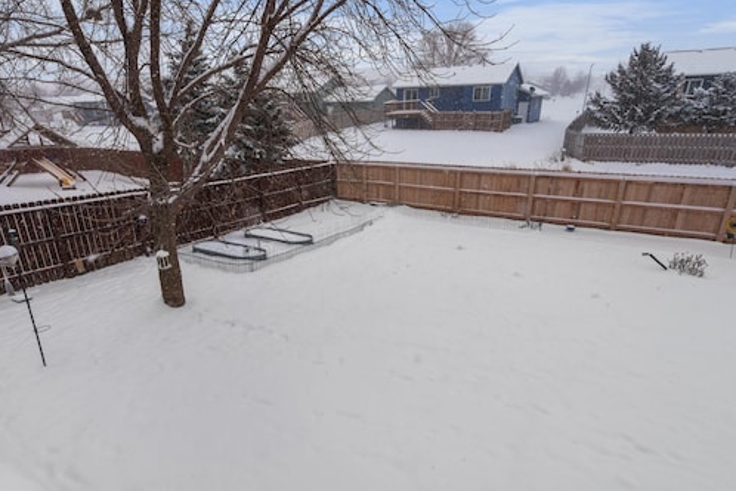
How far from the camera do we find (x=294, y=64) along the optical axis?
5.72 m

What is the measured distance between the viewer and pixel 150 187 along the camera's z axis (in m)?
5.80

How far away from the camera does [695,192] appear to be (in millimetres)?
9986

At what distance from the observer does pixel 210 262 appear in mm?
8560

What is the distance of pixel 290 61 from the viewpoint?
19.0ft

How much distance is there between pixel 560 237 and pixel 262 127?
9176 mm

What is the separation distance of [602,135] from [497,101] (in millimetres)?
13472

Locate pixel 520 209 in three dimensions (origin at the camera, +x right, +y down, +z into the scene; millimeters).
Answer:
(4205, -1005, 11777)

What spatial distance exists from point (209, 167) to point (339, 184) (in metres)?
8.89

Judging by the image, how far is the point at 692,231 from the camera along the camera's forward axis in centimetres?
1023

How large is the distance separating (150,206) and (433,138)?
2453 cm

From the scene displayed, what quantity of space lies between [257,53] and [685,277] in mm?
8606

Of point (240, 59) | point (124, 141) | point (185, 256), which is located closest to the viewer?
point (240, 59)

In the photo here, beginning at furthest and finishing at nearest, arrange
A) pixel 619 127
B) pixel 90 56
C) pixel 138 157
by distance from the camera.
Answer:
pixel 619 127, pixel 138 157, pixel 90 56

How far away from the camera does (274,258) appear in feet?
28.5

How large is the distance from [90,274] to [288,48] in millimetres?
6201

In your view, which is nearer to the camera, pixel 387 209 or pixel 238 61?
pixel 238 61

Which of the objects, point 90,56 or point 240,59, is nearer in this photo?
point 90,56

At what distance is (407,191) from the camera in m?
13.2

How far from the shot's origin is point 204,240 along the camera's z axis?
10297 millimetres

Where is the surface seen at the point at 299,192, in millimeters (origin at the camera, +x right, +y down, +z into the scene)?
(-2250, -1698, 13065)

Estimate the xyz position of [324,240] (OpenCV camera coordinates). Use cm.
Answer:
(-109, -13, 990)

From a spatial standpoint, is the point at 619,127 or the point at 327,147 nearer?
the point at 327,147
